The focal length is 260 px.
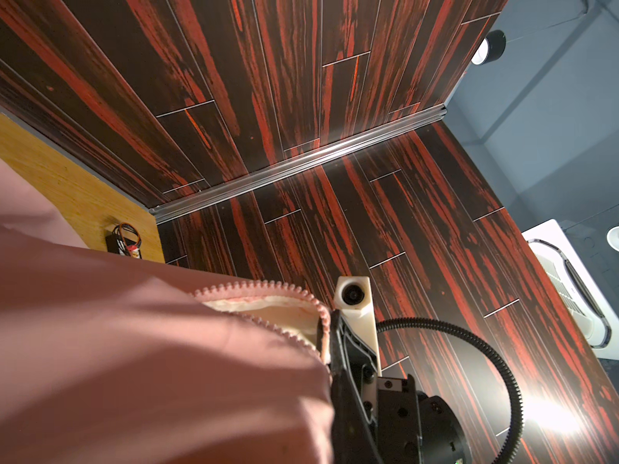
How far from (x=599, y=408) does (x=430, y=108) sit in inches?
34.36

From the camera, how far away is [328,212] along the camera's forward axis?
2.480ft

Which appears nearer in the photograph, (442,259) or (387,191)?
(442,259)

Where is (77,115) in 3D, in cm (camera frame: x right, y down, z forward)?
(-37.8, -17.8, 45.8)

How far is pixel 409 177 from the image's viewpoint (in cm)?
78.2

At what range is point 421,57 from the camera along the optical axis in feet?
2.020

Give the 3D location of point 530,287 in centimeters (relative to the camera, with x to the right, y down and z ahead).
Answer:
(60.2, 14.1, 66.6)

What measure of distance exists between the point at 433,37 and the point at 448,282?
55.4cm

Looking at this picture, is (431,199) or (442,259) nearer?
(442,259)

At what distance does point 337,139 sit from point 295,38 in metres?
0.342

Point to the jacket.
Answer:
(123, 362)

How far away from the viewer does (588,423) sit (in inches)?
22.52

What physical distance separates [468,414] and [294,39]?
835mm

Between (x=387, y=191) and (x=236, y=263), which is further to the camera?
(x=387, y=191)

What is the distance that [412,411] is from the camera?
168 millimetres

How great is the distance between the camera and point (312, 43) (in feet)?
1.604

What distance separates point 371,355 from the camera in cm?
18.6

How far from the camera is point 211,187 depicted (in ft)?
2.497
